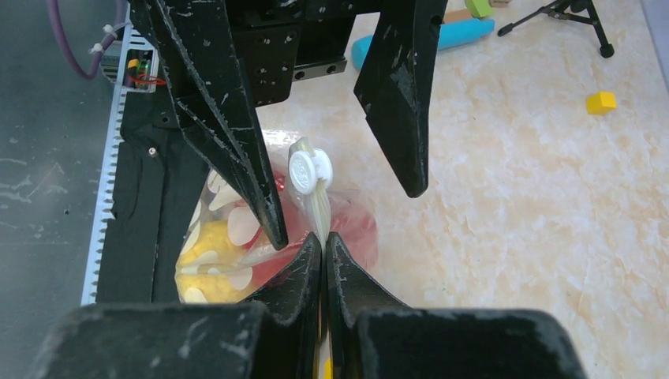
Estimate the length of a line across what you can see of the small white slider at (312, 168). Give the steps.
Actual span ≈ 1.6 cm
Endpoints: (290, 176), (330, 163)
Span in pixels = √((330 − 290)² + (176 − 163)²) = 42 px
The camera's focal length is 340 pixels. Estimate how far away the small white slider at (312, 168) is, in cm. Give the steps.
Distance from the camera = focal length × actual span / span in pixels = 340 × 1.6 / 42 = 13.0 cm
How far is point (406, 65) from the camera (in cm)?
15.3
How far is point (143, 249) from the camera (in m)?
0.365
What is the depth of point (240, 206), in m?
0.231
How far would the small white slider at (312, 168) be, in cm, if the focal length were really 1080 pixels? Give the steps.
Distance from the camera = focal length × actual span / span in pixels = 1080 × 1.6 / 42 = 41.1 cm
